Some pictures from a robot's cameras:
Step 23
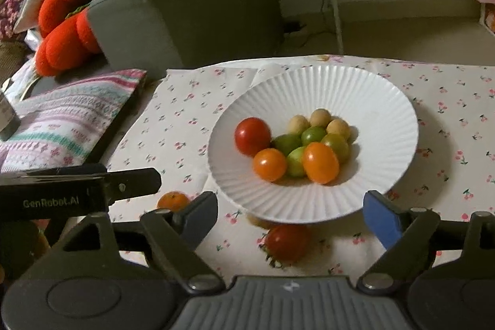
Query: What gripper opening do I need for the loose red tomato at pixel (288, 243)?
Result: 38 millimeters
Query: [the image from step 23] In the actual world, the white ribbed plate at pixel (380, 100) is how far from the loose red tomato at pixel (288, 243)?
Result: 179 millimeters
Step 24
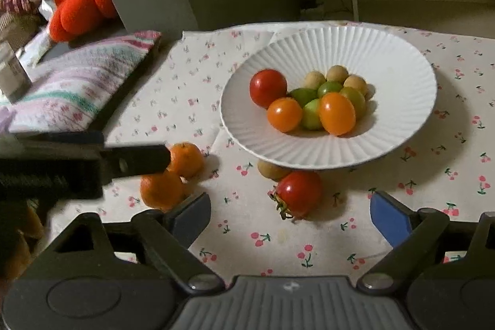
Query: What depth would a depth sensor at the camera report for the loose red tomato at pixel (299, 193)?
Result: 215 millimeters
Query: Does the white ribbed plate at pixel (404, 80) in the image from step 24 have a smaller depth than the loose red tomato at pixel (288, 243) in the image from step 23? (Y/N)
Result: N
